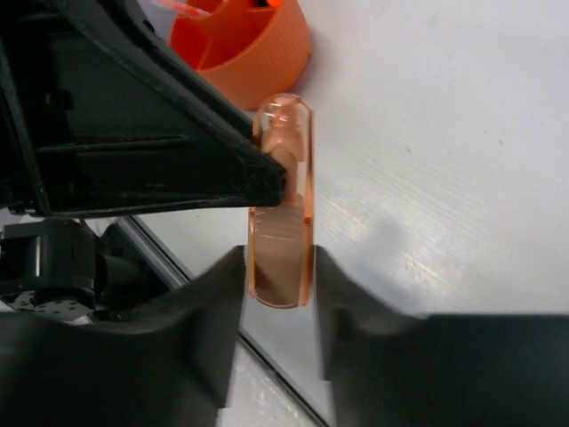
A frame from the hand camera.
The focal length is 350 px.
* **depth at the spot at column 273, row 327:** 33.9 cm
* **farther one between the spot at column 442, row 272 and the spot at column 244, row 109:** the spot at column 244, row 109
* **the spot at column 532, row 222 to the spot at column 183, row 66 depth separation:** 14.4 cm
